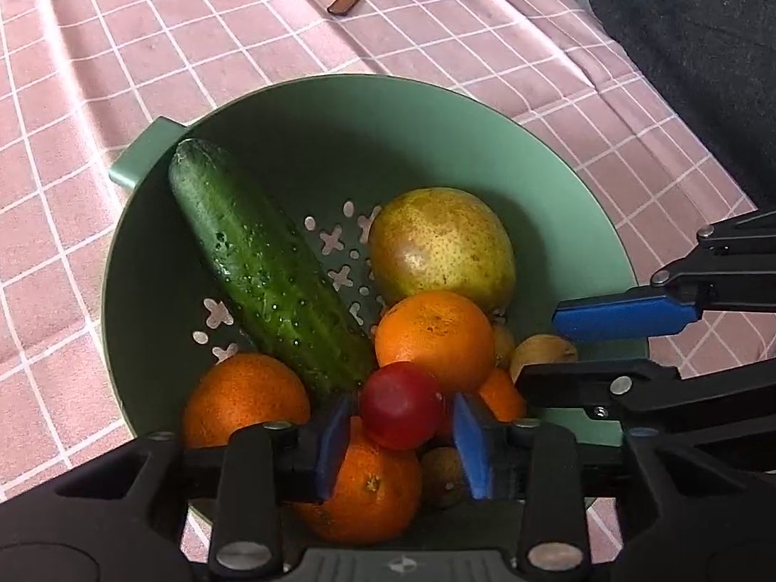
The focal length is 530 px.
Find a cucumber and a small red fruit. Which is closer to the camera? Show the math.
Cucumber: pixel (286, 303), depth ≈ 17.7 cm
Small red fruit: pixel (400, 399), depth ≈ 15.3 cm
Depths: 15.3 < 17.7
Closer to the camera: small red fruit
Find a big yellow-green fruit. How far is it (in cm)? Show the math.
Location: (432, 239)
Endpoints: (369, 241), (512, 254)
Size in pixels = √((512 - 369)² + (254 - 241)²) = 144 px
Real size ≈ 6.0 cm
Distance = focal length · real size / size in pixels = 530 · 6.0 / 144 = 22.1 cm
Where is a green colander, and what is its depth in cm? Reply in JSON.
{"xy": [333, 146], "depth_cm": 23.3}
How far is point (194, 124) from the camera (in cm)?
17.8
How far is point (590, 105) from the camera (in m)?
0.365
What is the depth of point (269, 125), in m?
0.205
